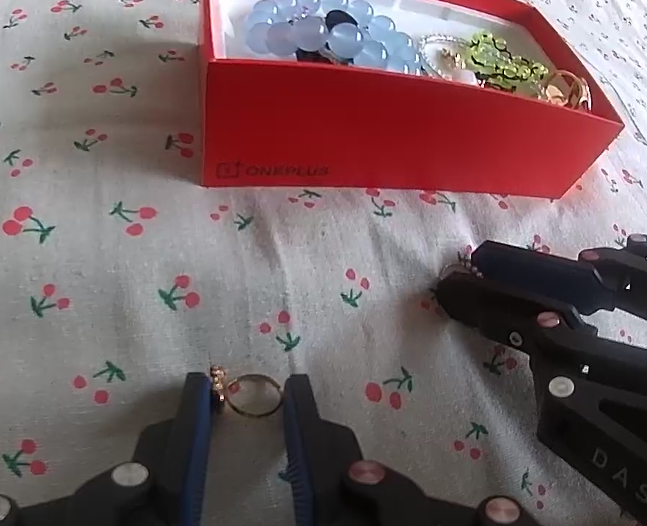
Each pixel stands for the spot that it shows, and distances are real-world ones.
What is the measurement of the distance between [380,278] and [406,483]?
86mm

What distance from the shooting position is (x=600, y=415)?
0.09 m

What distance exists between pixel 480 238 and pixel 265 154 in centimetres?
9.1

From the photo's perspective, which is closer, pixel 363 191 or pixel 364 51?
pixel 364 51

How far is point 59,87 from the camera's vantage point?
15.7cm

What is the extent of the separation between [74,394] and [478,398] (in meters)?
0.12

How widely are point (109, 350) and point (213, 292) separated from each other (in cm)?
3.5

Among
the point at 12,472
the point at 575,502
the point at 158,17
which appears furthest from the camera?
the point at 158,17

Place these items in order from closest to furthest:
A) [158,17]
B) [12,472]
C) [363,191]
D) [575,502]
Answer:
[12,472] < [575,502] < [363,191] < [158,17]

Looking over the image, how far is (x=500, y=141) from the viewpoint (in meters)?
0.16

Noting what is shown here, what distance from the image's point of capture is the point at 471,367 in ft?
0.47

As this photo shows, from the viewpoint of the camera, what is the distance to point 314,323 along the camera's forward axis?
136 mm

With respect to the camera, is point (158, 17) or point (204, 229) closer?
point (204, 229)

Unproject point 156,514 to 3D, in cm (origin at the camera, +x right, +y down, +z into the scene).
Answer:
(-2.7, 4.3, 6.4)

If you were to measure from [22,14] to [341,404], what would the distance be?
0.807ft

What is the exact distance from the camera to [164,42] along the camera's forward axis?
185 millimetres

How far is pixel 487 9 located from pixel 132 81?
18.0 cm

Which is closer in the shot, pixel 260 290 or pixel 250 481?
pixel 250 481

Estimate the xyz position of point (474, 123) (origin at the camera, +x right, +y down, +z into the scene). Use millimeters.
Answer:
(55, -49, 150)

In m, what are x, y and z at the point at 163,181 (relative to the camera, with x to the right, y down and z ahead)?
(-0.055, -0.029, 0.147)

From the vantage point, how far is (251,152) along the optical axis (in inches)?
5.75

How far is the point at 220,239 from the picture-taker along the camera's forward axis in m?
0.14

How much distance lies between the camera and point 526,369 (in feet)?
0.48
